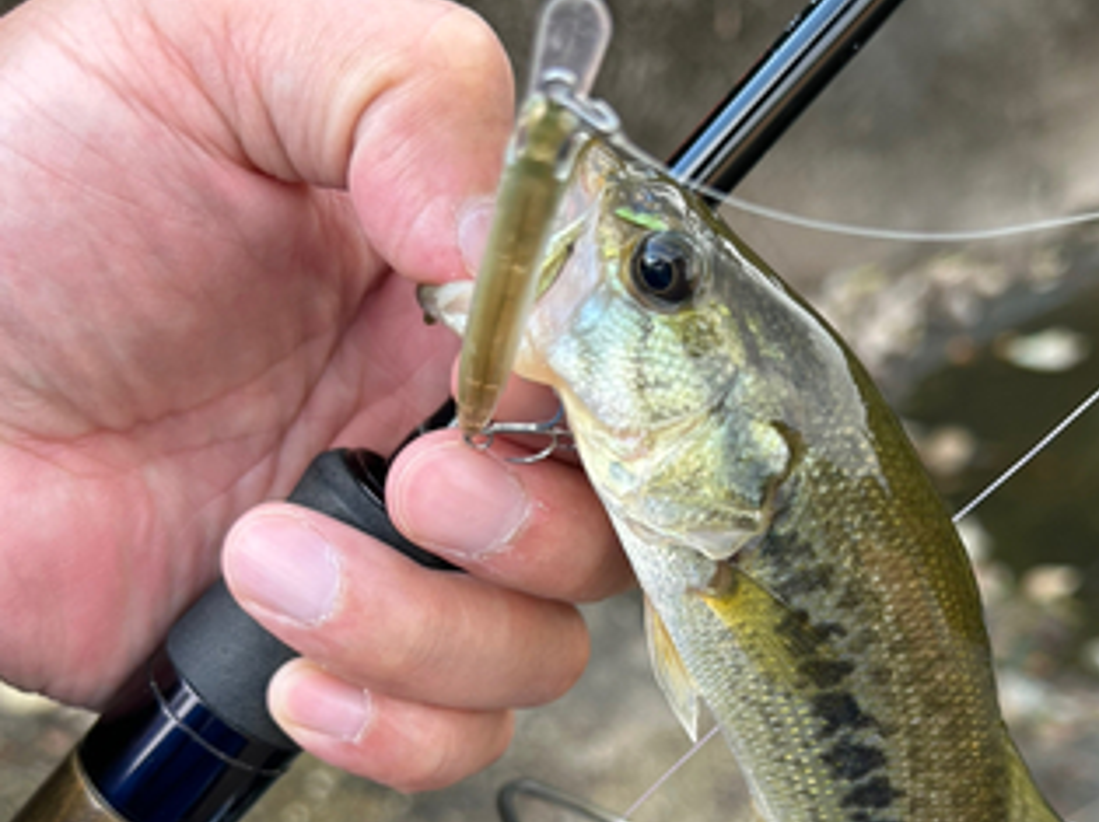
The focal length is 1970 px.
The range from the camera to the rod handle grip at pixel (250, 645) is 32 cm.
